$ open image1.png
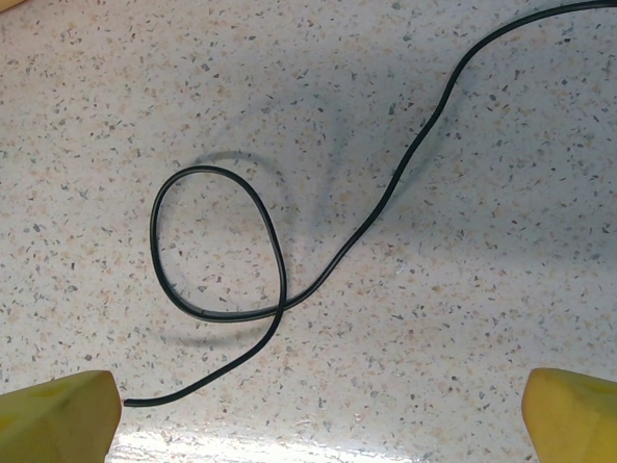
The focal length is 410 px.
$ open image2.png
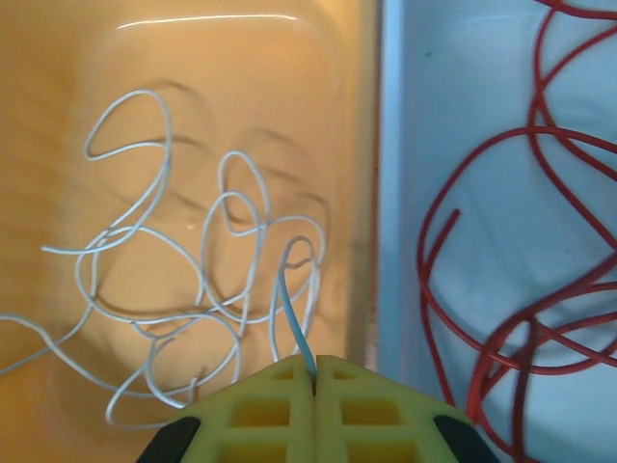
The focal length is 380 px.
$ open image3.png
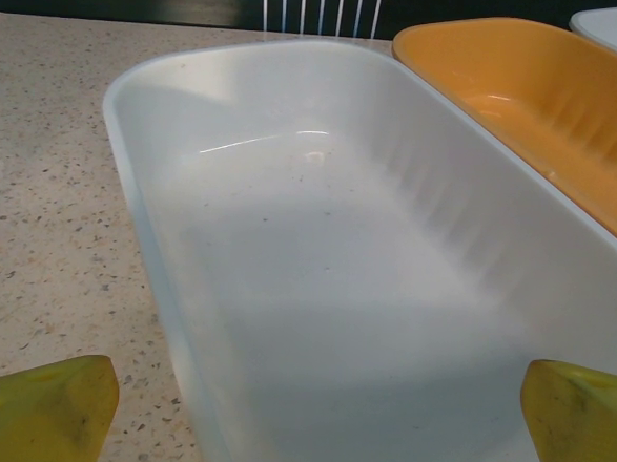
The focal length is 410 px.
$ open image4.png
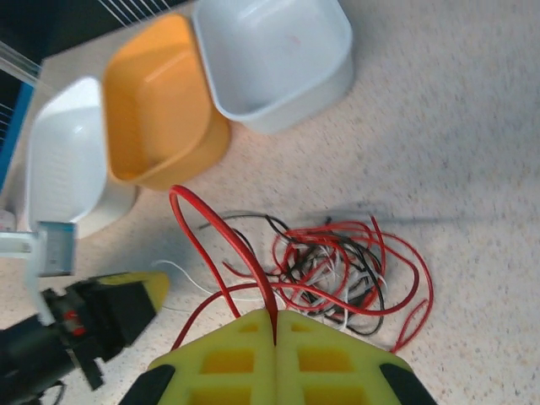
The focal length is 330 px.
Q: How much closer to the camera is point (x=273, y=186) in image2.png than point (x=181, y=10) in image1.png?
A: 38 mm
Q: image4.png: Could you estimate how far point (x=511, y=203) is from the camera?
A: 279 mm
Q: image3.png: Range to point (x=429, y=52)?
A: 292 mm
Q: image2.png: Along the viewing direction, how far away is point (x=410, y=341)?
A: 156 mm
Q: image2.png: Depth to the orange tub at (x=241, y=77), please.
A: 187 mm
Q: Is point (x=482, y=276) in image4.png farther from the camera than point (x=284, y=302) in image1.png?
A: yes
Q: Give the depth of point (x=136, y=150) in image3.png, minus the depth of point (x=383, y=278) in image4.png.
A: -101 mm
